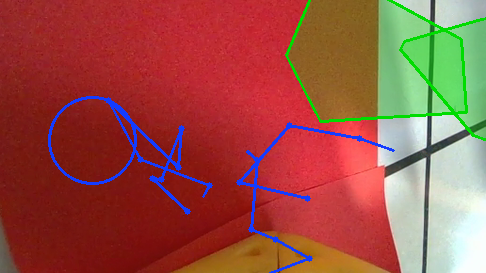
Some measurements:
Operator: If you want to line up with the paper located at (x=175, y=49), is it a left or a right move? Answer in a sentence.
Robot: I'm going with left.
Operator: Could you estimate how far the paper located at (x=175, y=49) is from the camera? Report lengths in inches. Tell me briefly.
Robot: Roughly 2.8 inches from the viewpoint.
